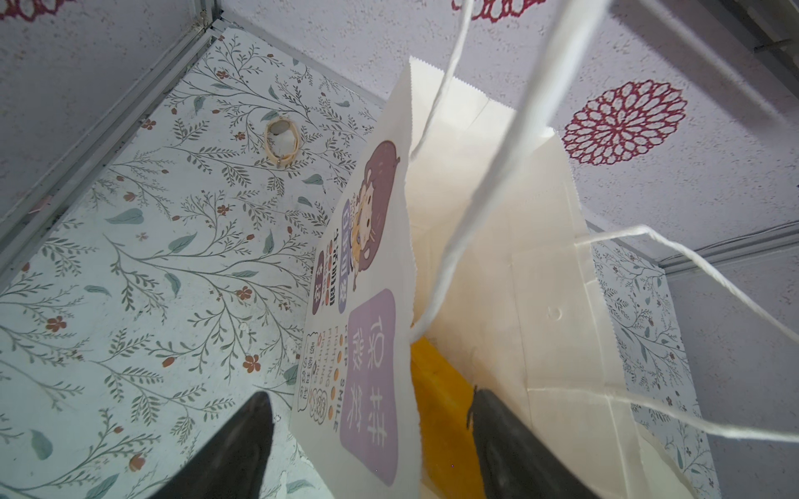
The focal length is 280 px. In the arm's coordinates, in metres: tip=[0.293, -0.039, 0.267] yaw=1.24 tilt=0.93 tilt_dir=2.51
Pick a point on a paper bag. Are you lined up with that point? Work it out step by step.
Paper bag: at (395, 200)
Going straight down, the gripper lands at: (289, 386)
Offset right in the image ≈ 0.009 m
Offset up in the image ≈ 0.077 m
Image right, in the arm's axes = (cos(yaw), sin(yaw)) = (cos(1.24), sin(1.24)) = (0.325, 0.946)
Image up, in the arm's axes = (-sin(yaw), cos(yaw)) = (-0.946, 0.325)
Move = offset right * image right + offset up * image up = 0.009 * (0.325, 0.946) + 0.077 * (-0.946, 0.325) = (-0.070, 0.034) m
Goal = tip + move = (0.293, -0.039) + (-0.070, 0.034) = (0.223, -0.005) m
Length of the move = sqrt((-0.070)^2 + 0.034^2) = 0.078 m
Lined up (within 0.02 m)? 0.078 >= 0.02, so no
